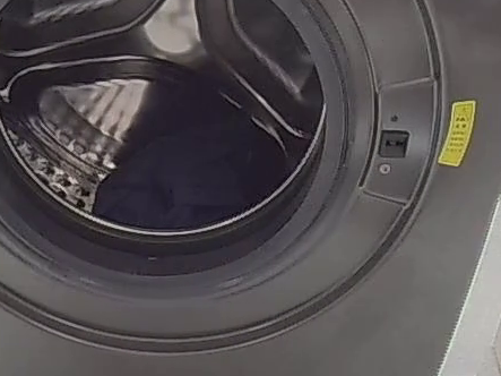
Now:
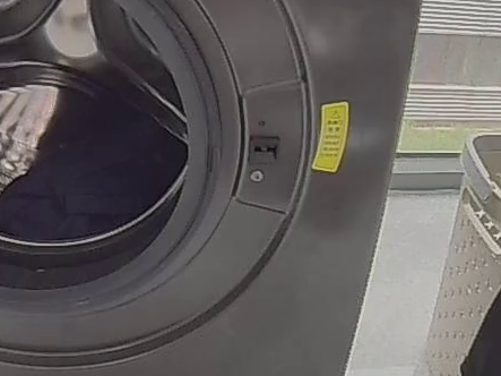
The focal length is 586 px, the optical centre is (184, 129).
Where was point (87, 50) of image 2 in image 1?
[185, 46]
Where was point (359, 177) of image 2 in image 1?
[478, 172]
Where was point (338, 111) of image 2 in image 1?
[467, 109]
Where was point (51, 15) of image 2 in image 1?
[155, 11]
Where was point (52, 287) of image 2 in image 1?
[172, 273]
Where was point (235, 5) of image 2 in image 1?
[380, 6]
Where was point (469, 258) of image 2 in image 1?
out of view
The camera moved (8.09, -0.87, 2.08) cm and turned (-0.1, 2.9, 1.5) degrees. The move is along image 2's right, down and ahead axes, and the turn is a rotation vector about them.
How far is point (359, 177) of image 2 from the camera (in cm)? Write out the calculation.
Same point in image 1: (478, 172)
Lens distortion: too large to triangulate
Depth: about 42.7 cm
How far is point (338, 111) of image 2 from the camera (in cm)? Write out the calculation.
Same point in image 1: (467, 109)
Lens distortion: too large to triangulate
Depth: about 40.5 cm
